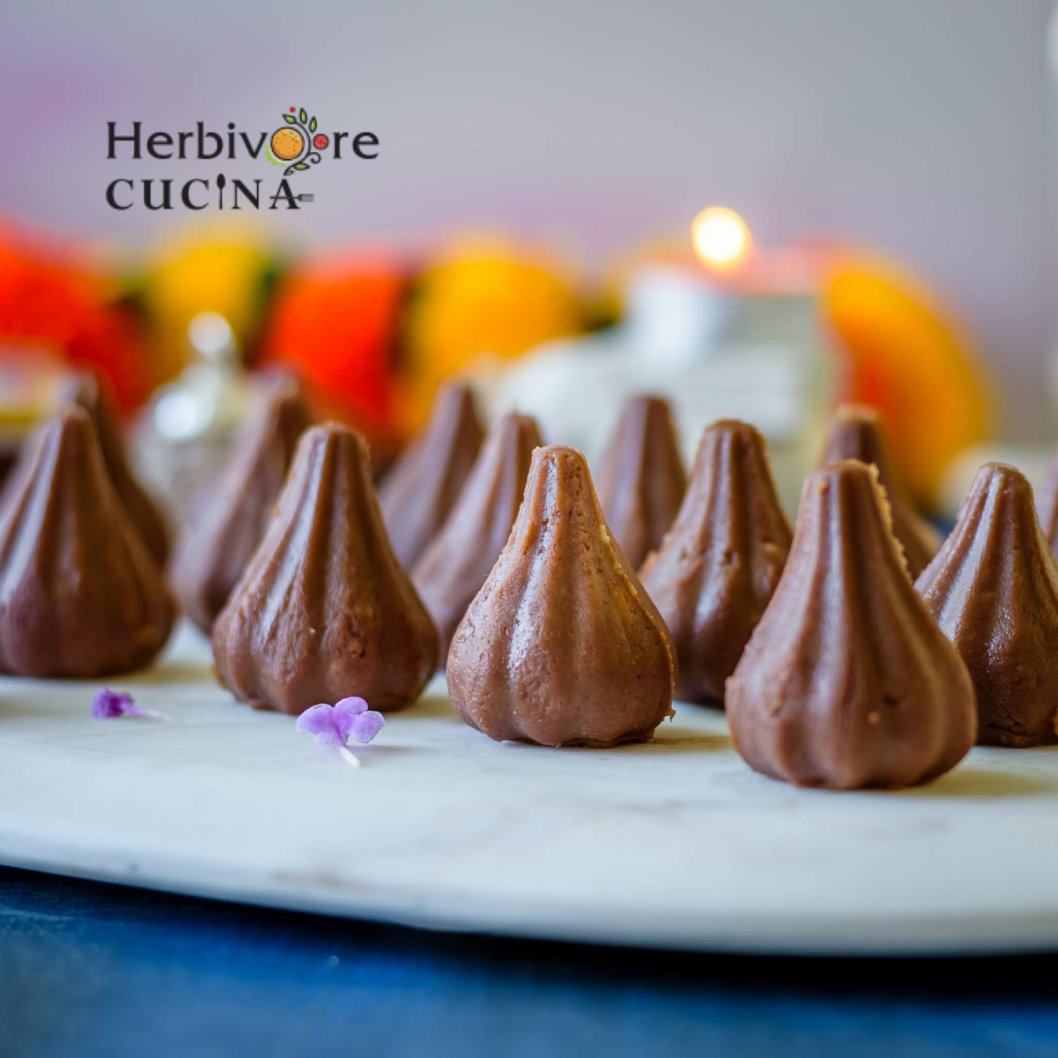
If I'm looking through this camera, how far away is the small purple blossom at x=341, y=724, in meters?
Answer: It's roughly 0.305 m from the lens.
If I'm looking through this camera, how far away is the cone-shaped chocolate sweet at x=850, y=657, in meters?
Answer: It's roughly 0.279 m from the lens.
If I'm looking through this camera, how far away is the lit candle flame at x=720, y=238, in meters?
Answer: It's roughly 0.409 m from the lens.
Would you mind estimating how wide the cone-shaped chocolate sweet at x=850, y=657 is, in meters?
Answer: Something like 0.028 m.
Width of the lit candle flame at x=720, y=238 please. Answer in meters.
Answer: The lit candle flame at x=720, y=238: about 0.011 m.
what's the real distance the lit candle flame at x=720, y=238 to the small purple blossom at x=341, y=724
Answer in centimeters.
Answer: Around 14.6 cm, point to point.
